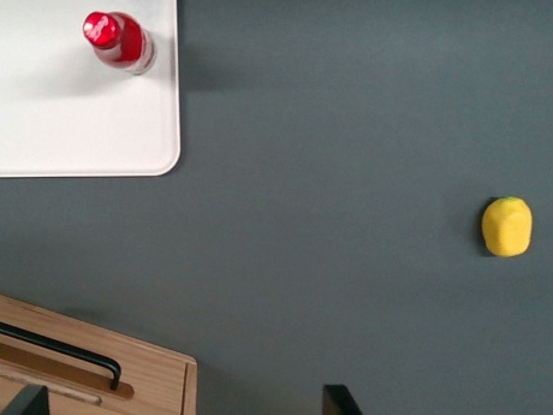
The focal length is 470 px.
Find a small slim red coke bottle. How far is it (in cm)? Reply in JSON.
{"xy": [120, 41], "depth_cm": 38.8}
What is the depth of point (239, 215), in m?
0.604
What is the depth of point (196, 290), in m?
0.631
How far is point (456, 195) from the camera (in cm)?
60.3
